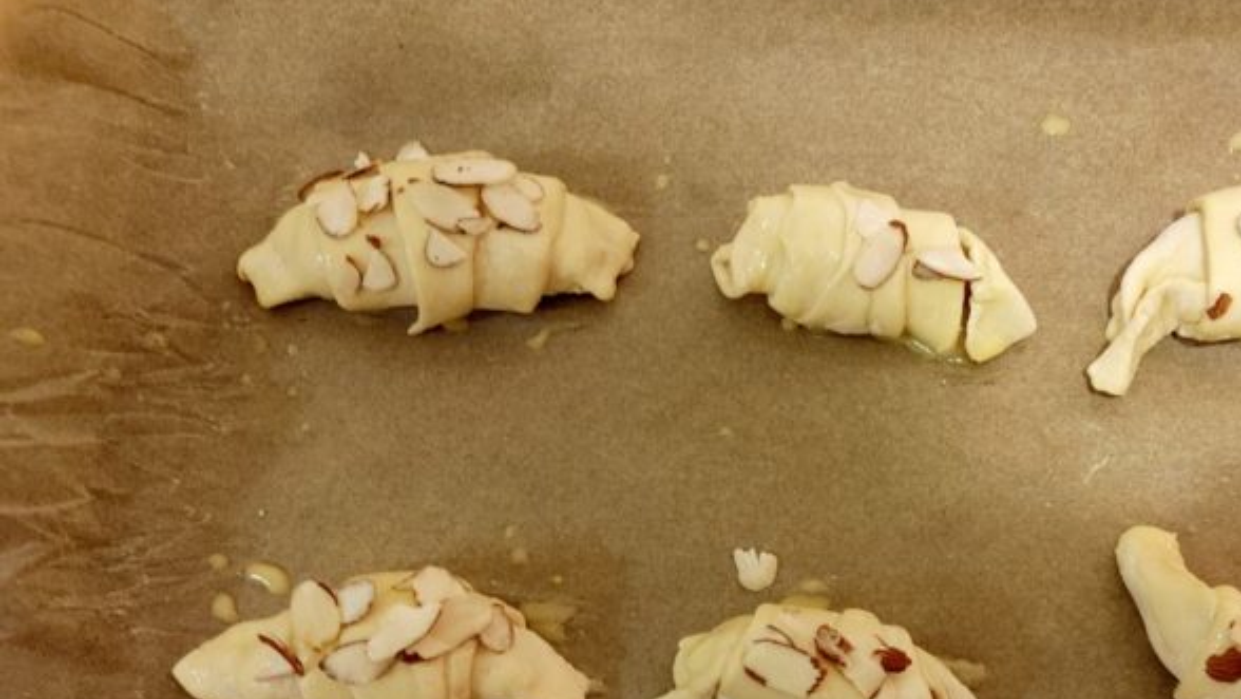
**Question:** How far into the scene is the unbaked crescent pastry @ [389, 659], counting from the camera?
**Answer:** about 17.2 inches

